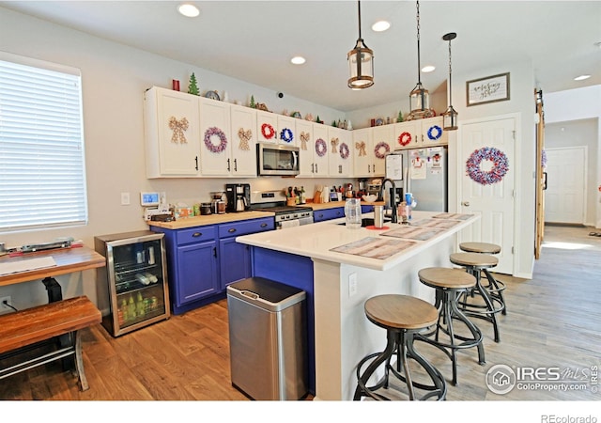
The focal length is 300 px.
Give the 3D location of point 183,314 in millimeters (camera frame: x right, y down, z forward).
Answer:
(-1202, 1057, 3092)

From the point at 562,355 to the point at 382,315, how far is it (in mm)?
1693

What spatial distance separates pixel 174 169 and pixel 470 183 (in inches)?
154

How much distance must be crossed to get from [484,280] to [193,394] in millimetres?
3776

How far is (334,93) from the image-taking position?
16.0 ft

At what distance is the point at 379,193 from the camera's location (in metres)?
5.40

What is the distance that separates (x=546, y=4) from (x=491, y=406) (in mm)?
3148

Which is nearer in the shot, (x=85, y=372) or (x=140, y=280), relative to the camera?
(x=85, y=372)

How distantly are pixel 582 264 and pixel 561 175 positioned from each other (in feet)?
15.3

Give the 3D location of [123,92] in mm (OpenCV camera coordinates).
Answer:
(-1821, -1222, 3094)

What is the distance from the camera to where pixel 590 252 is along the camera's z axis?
5125 millimetres

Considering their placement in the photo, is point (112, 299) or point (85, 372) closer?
point (85, 372)

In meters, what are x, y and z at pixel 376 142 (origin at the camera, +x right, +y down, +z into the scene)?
(1.36, -1.25, 5.43)

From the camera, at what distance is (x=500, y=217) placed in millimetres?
4094

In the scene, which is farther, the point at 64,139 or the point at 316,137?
the point at 316,137

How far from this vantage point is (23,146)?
2.59 metres

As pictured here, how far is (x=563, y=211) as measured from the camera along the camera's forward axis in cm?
790

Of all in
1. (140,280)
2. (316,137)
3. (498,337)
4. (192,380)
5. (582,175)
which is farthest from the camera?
(582,175)

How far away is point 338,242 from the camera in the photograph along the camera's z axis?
1862 millimetres

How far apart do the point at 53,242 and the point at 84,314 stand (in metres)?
0.91

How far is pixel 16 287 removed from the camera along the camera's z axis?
2.55 metres

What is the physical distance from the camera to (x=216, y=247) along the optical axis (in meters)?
3.28

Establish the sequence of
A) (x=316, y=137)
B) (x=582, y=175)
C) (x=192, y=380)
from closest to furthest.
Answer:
(x=192, y=380), (x=316, y=137), (x=582, y=175)
